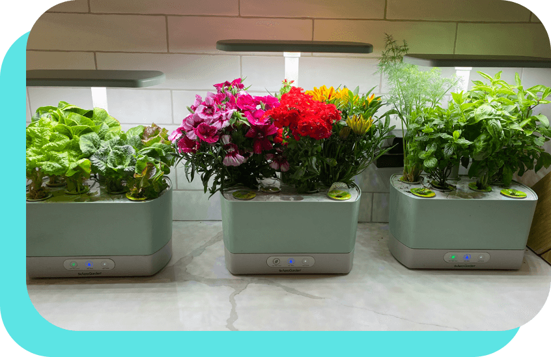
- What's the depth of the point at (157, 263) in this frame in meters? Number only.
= 1.28
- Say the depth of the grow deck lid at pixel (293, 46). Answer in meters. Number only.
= 1.16
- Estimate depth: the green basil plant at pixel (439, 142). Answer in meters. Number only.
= 1.26
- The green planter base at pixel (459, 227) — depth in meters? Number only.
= 1.27
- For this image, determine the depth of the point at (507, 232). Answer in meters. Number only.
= 1.27
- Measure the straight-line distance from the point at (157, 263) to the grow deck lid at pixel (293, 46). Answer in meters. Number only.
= 0.48
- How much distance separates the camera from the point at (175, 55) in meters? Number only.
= 1.29
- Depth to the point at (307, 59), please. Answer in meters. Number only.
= 1.30
